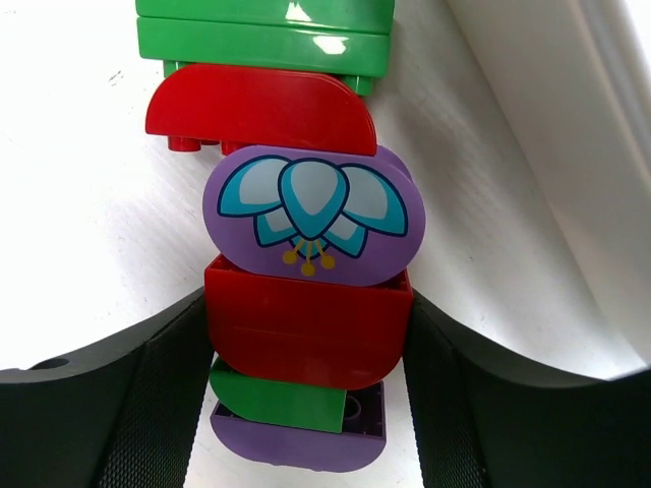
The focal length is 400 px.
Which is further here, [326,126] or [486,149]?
[486,149]

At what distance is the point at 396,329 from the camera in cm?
12.1

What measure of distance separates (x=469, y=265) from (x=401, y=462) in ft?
0.331

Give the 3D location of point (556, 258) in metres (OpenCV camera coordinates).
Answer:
(0.082, 0.003, 0.140)

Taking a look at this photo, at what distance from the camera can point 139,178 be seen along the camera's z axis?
0.148 metres

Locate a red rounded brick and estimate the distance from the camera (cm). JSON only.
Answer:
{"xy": [305, 341], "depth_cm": 12.5}

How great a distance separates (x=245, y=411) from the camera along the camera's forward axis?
140 mm

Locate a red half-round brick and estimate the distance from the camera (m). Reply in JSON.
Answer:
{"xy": [259, 107], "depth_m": 0.102}

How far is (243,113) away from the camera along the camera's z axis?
0.103 m

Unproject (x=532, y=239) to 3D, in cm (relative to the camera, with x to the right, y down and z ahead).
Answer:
(7.2, -0.4, 13.8)

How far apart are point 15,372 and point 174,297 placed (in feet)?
0.308

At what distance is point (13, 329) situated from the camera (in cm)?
18.2

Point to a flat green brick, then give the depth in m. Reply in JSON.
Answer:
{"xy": [264, 36], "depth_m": 0.097}

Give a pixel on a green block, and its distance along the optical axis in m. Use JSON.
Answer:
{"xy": [275, 402], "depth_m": 0.137}

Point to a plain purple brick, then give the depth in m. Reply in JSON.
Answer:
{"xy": [295, 445], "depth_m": 0.144}

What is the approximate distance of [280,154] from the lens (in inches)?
4.16

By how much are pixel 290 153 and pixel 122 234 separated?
3.55 inches

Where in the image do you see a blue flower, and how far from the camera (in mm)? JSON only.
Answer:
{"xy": [310, 214], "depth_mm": 110}

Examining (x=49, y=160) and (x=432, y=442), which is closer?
(x=432, y=442)

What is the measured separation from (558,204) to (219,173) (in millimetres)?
104

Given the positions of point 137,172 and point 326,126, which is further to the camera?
point 137,172

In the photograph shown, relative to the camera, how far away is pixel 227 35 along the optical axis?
0.098 meters

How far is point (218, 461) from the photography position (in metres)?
0.196
